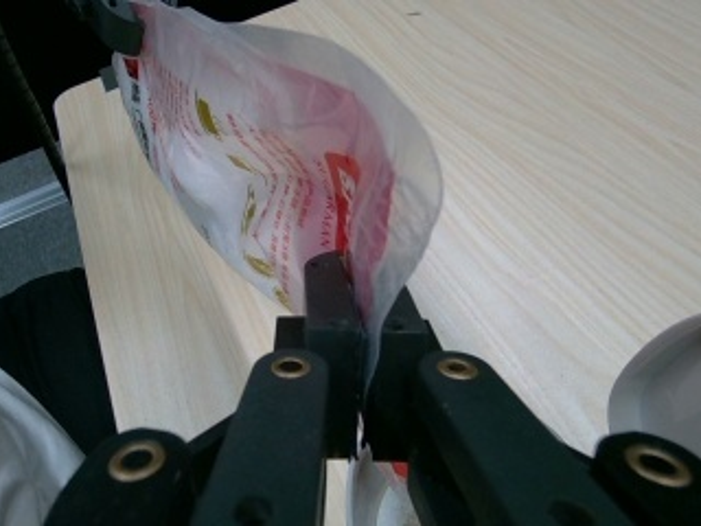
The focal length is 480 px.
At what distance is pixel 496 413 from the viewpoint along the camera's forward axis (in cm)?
6.3

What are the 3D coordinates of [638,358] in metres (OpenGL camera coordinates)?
(0.077, -0.026, -0.136)

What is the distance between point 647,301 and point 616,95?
0.19 meters

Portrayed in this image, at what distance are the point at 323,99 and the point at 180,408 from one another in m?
0.24

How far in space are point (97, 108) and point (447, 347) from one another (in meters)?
0.41

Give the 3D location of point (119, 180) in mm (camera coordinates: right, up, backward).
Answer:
(-201, 71, -395)

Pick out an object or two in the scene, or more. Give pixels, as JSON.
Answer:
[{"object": "film", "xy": [325, 207]}]

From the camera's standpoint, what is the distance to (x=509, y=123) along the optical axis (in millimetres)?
394

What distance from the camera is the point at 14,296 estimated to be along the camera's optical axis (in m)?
0.42

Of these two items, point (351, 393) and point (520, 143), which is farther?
point (520, 143)

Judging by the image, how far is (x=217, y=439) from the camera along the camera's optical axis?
65 mm

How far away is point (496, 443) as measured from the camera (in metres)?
0.06

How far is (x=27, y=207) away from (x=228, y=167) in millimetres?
1349

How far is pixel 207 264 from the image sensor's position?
0.34 metres

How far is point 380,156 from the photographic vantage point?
0.288 ft

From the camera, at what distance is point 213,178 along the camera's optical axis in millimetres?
166

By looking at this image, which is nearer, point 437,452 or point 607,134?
point 437,452

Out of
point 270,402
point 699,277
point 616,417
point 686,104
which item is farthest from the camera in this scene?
point 686,104
